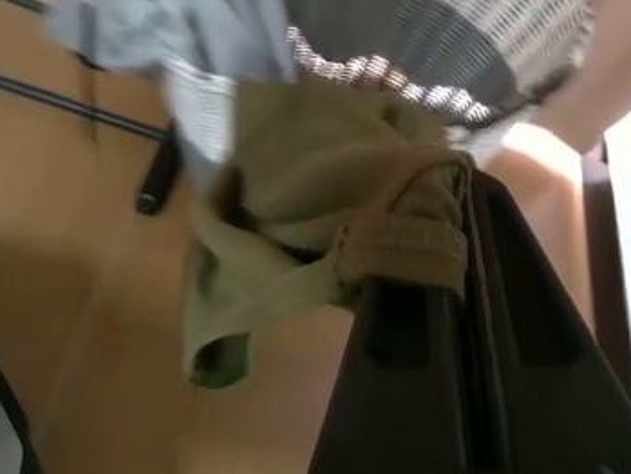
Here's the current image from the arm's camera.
<question>Distance, the surface at (615,268) to the surface at (4,66)? Measure in cm.</question>
<answer>It comes to 99.8 centimeters.</answer>
<question>Distance, the surface at (539,187) to the surface at (116,384)? Measure in cm.</question>
<answer>It comes to 78.6 centimeters.</answer>
<question>Distance, the surface at (409,84) to the surface at (244,438)? Measure in cm.</question>
<answer>It comes to 54.6 centimeters.</answer>
<question>Estimate the camera's range to the surface at (116,384). Measure in cm.</question>
<answer>Close to 75.1 centimeters.</answer>
<question>between the surface at (409,84) and the surface at (539,187) which is further from camera</question>
<answer>The surface at (539,187) is further away.</answer>
<question>Is distance camera to the surface at (4,66) smaller than 100 centimeters?</question>
<answer>Yes</answer>
<question>Does the camera see the surface at (197,418) at a greater distance than the surface at (615,268)?</question>
<answer>No</answer>
